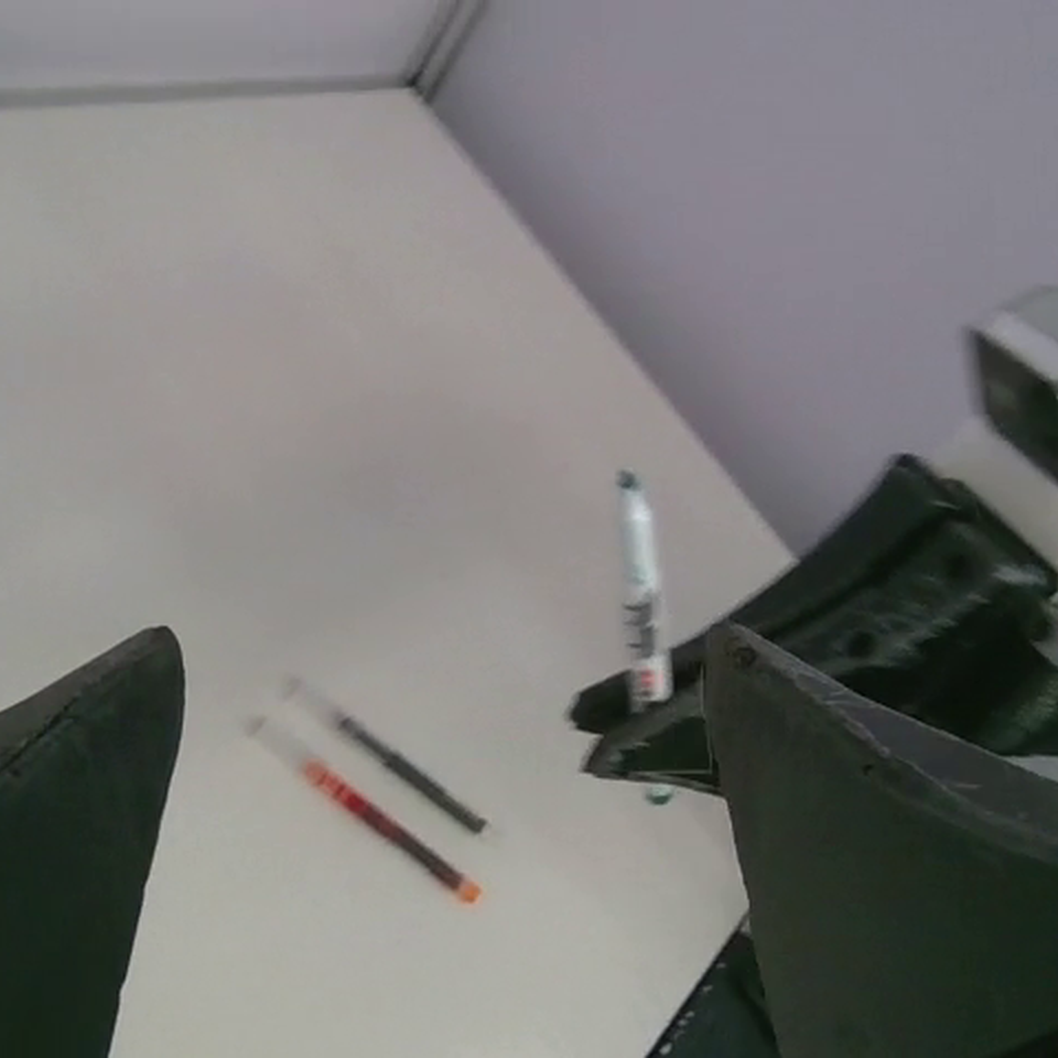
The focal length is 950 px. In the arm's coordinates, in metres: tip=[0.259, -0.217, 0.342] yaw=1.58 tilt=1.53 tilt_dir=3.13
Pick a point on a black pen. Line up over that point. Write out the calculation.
Black pen: at (300, 688)
Spot straight below the gripper: (58, 1009)
Gap right in the image ≈ 0.089 m
Gap up in the image ≈ 0.166 m
Image right, in the arm's axes = (cos(yaw), sin(yaw)) = (cos(1.58), sin(1.58)) = (-0.009, 1.000)
Image up, in the arm's axes = (-sin(yaw), cos(yaw)) = (-1.000, -0.009)
Move = gap right × image right + gap up × image up = 0.089 × (-0.009, 1.000) + 0.166 × (-1.000, -0.009) = (-0.167, 0.088) m
Goal = tip + move = (0.259, -0.217) + (-0.167, 0.088) = (0.092, -0.129) m
Length of the move = √((-0.167)² + 0.088²) = 0.189 m
Already lined up (within 0.02 m)? 0.189 ≥ 0.02, so no
